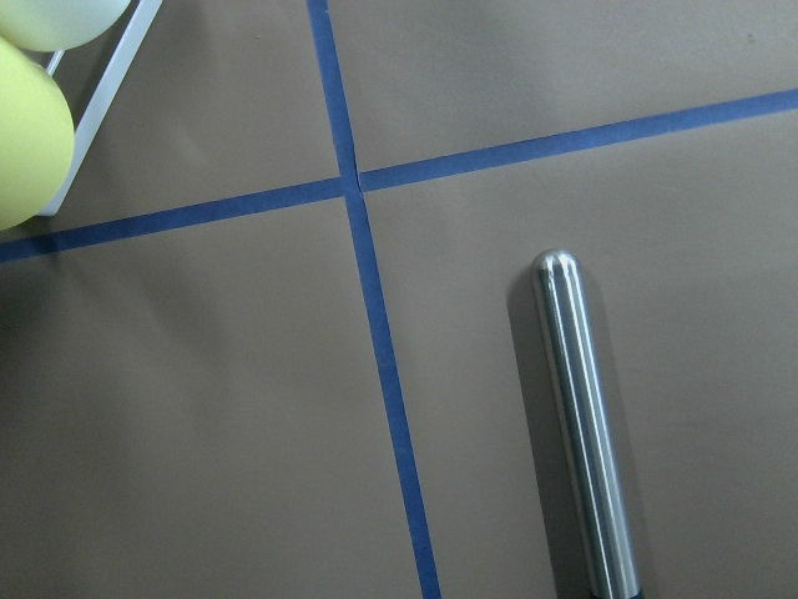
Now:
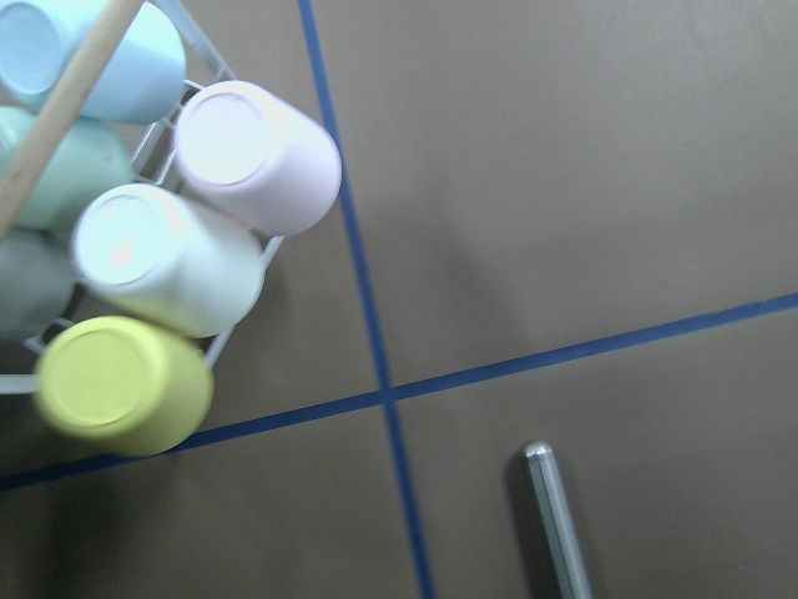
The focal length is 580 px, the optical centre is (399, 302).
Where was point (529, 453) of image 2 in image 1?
[544, 268]
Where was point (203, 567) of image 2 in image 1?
[101, 404]
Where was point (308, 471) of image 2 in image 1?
[241, 283]
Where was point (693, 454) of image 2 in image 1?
[757, 277]
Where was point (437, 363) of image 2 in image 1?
[424, 141]
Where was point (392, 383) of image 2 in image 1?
[359, 167]
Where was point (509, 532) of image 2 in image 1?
[508, 368]
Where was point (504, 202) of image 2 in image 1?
out of view
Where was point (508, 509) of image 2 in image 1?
[508, 340]
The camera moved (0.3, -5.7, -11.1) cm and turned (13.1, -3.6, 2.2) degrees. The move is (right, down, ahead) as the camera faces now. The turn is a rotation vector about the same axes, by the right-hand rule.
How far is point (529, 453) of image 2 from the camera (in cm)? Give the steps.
In image 1: (544, 268)
Lens distortion: small
With the camera's turn undone = (544, 268) rotated by (-13.1, 3.6, -2.2) degrees = (587, 396)
Parallax in x = 587 - 529 = 58 px
Pixels from centre = 587 - 399 = 188 px
Depth = (focal length × move right - pixels from centre × move ahead) / parallax = (580 × 0.3 - 188 × (-11.1)) / 58 = (174 - (-2086.8)) / 58 = 2260.8 / 58 = 39.0 cm
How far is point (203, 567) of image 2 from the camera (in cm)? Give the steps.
In image 1: (101, 404)
Lens distortion: small
With the camera's turn undone = (101, 404) rotated by (-13.1, 3.6, -2.2) degrees = (133, 555)
Parallax in x = 133 - 203 = -70 px
Pixels from centre = 133 - 399 = -266 px
Depth = (focal length × move right - pixels from centre × move ahead) / parallax = (580 × 0.3 - (-266) × (-11.1)) / (-70) = (174 - 2952.6) / (-70) = -2778.6 / (-70) = 39.7 cm
